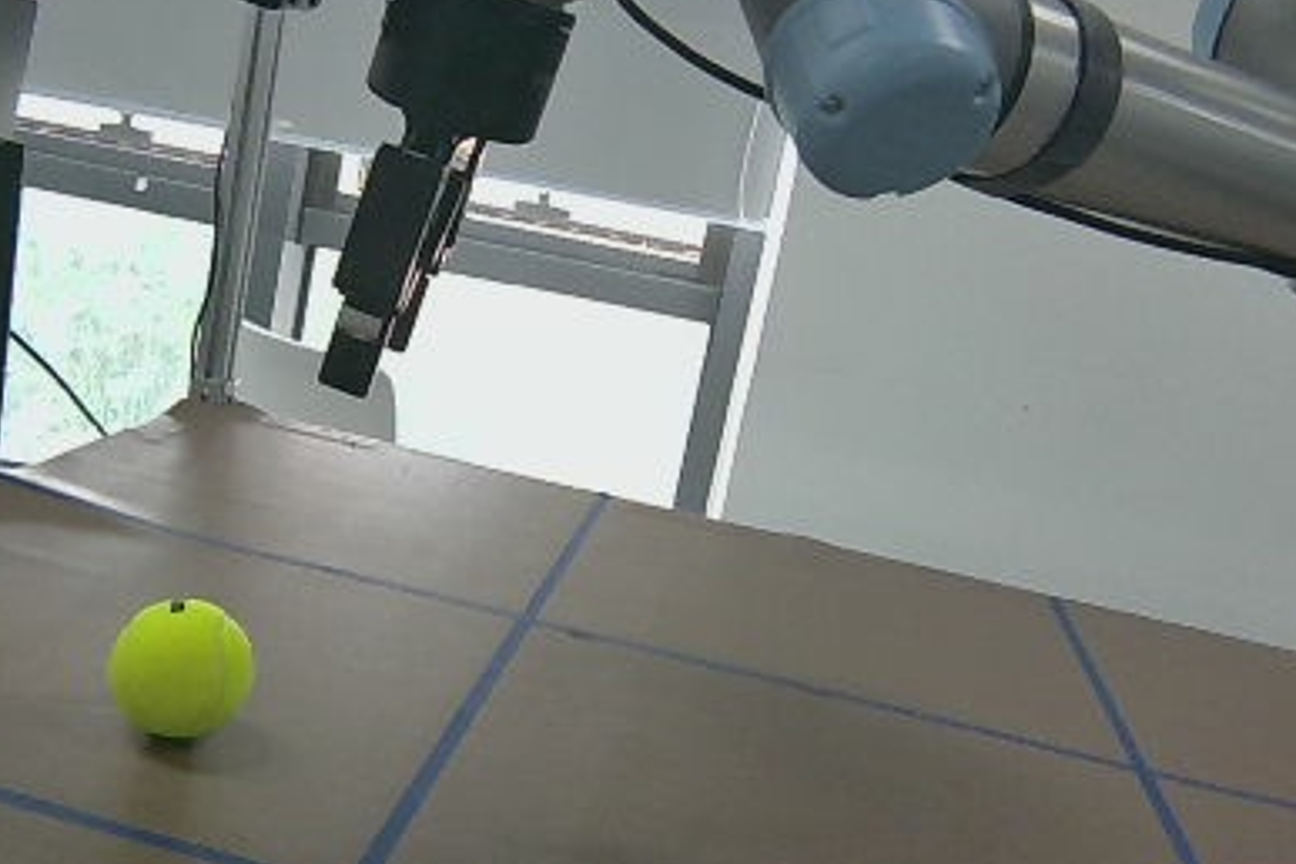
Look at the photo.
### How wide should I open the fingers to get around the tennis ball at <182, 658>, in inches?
About 2.7 in

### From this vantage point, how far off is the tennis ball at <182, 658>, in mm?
About 737 mm

